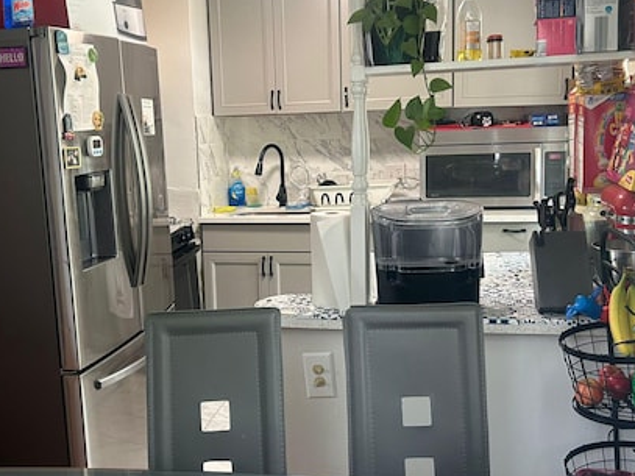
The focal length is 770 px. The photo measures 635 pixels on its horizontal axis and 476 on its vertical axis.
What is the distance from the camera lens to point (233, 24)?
14.5ft

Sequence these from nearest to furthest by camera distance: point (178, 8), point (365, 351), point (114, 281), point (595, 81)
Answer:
point (365, 351)
point (595, 81)
point (114, 281)
point (178, 8)

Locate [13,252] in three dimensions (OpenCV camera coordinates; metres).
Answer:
(-0.95, 0.04, 2.36)

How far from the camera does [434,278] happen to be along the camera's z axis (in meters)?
2.01

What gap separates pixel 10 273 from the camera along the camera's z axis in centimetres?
238

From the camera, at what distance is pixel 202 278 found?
433 cm

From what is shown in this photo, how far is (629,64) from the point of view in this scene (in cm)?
274

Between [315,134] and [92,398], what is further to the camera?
[315,134]

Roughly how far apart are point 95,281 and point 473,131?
2319 millimetres

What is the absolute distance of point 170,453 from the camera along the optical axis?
1.69m

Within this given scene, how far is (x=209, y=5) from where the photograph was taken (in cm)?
444

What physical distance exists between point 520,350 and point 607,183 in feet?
1.57

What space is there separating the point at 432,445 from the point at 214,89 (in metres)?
3.25

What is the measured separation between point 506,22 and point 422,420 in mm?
3071

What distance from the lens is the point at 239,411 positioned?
1694 mm

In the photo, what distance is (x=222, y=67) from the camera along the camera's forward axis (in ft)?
14.6

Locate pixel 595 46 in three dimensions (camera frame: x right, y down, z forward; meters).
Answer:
(0.66, -0.45, 1.86)

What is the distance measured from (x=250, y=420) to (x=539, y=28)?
1174mm

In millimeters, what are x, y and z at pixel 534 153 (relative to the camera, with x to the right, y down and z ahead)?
(1119, -436, 4057)

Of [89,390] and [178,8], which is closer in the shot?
[89,390]

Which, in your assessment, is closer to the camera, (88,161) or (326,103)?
(88,161)

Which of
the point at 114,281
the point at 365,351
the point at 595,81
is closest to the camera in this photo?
the point at 365,351

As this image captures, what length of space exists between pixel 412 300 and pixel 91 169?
1149 millimetres
